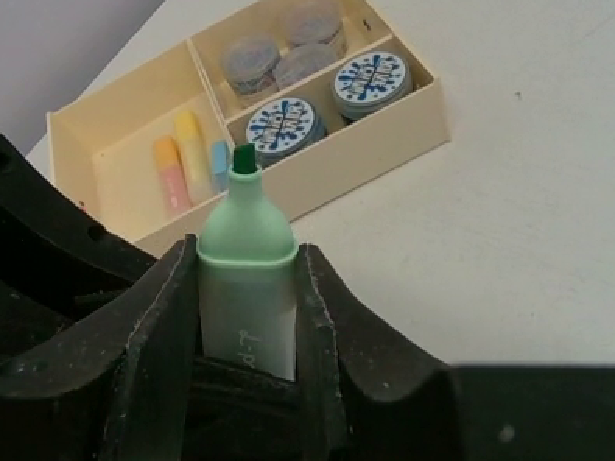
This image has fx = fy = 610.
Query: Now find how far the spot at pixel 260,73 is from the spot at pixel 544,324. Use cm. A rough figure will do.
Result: ~33 cm.
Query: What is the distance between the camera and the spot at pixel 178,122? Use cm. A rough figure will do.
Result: ~62 cm.
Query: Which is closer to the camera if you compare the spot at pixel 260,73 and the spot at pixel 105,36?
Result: The spot at pixel 260,73.
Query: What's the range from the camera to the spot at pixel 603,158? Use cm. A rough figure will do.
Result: ~46 cm.
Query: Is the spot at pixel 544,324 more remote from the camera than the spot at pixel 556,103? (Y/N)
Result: N.
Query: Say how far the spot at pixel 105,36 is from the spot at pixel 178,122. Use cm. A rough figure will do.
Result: ~27 cm.
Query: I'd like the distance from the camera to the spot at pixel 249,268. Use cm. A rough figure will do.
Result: ~13 cm.
